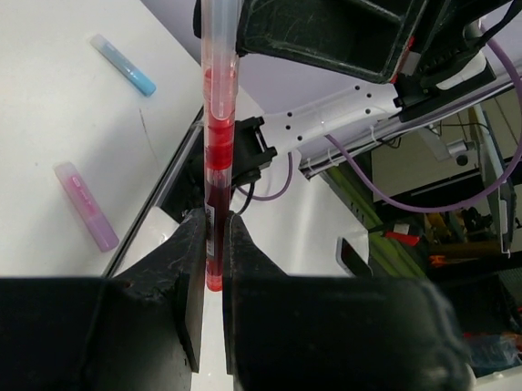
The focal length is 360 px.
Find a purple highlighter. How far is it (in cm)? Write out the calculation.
Pixel: (97, 224)
Edges: (62, 164), (112, 249)
Apparent size = √((112 - 62)² + (249 - 164)²) = 99 px
Actual size ≈ 12.0 cm
Depth = focal length · actual size / apparent size = 360 · 12.0 / 99 = 43.6 cm
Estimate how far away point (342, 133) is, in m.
0.787
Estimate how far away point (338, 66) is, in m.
0.129
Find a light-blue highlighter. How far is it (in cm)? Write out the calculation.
Pixel: (144, 85)
Edges: (93, 37), (152, 92)
Apparent size = √((152 - 93)² + (92 - 37)²) = 81 px
Actual size ≈ 12.0 cm
Depth = focal length · actual size / apparent size = 360 · 12.0 / 81 = 53.3 cm
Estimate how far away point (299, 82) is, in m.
0.759
